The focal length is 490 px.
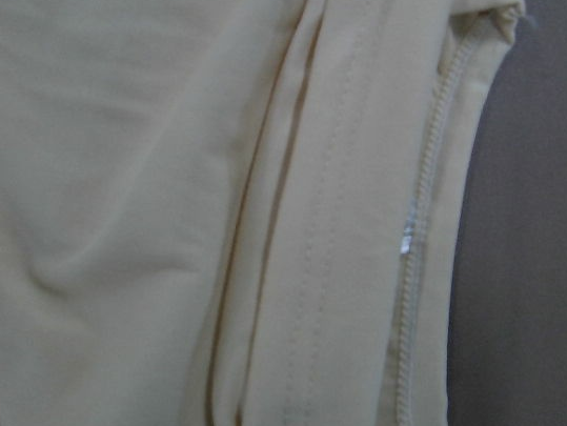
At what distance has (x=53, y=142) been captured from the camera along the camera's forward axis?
0.506 feet

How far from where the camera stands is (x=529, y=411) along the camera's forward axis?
0.532ft

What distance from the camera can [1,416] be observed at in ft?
0.466

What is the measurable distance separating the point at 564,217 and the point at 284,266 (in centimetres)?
10.2

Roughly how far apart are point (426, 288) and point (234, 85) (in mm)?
91

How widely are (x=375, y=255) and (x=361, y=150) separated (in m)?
0.033

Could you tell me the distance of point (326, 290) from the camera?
15.0 centimetres

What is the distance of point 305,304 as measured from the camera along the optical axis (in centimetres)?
14.9

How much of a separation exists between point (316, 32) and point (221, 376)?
0.376 feet

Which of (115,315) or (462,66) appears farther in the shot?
(462,66)

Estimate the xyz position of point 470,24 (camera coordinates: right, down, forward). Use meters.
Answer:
(0.067, -0.067, 0.173)

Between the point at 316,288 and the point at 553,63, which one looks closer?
the point at 316,288

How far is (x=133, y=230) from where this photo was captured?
0.494 ft

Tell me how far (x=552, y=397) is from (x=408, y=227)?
7.5 centimetres

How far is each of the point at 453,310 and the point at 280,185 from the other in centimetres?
7.2

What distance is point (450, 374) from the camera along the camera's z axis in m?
0.161

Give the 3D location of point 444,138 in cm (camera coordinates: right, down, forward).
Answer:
(5.6, -2.6, 16.7)

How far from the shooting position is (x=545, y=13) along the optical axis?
178mm

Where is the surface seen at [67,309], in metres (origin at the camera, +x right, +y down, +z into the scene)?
(-0.065, 0.029, 0.148)

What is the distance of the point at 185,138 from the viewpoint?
155 mm
